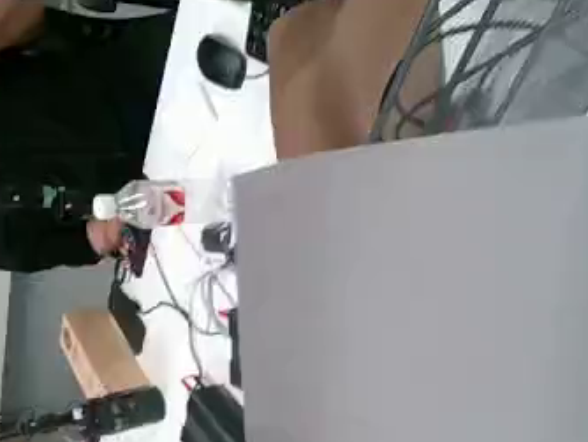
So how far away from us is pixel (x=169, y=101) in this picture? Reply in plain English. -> The camera is separated from pixel (x=169, y=101) by 119.3 centimetres.
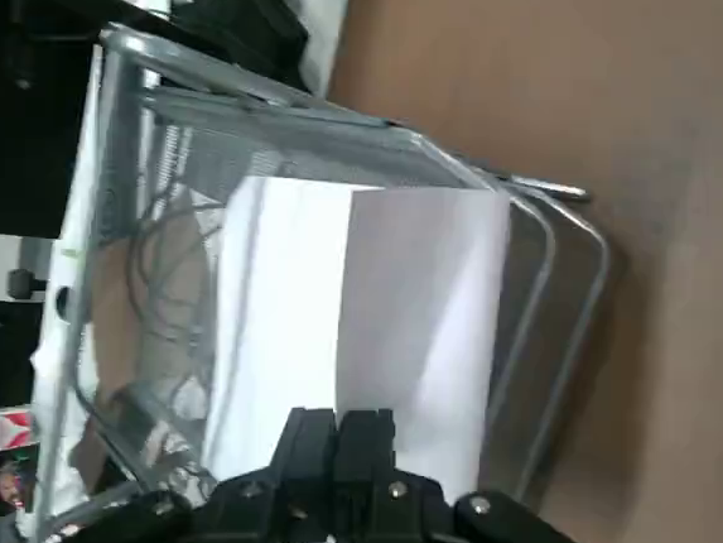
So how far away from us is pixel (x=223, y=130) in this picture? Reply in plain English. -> The camera is separated from pixel (x=223, y=130) by 34.2 centimetres.
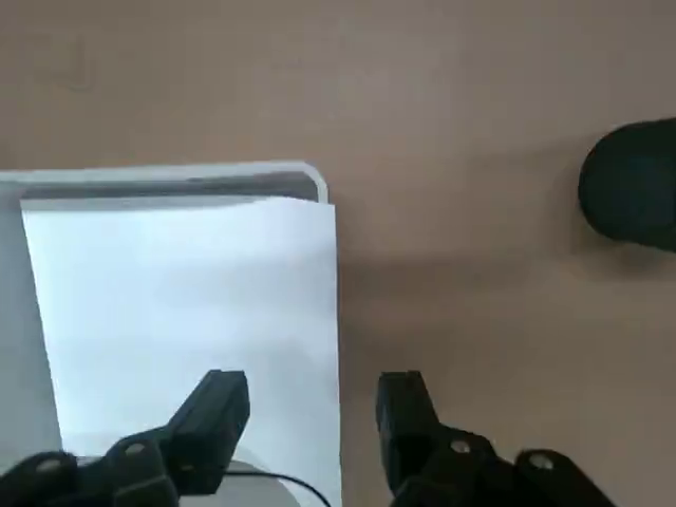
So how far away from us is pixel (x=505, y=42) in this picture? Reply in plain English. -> The camera is separated from pixel (x=505, y=42) by 26.6 centimetres.
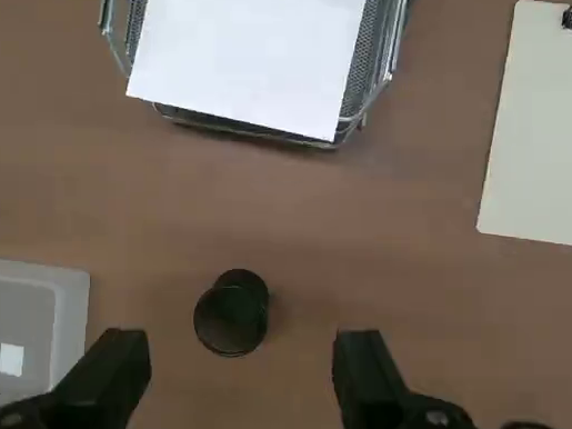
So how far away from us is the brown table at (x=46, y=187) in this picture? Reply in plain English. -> The camera is separated from the brown table at (x=46, y=187) by 59.9 centimetres.
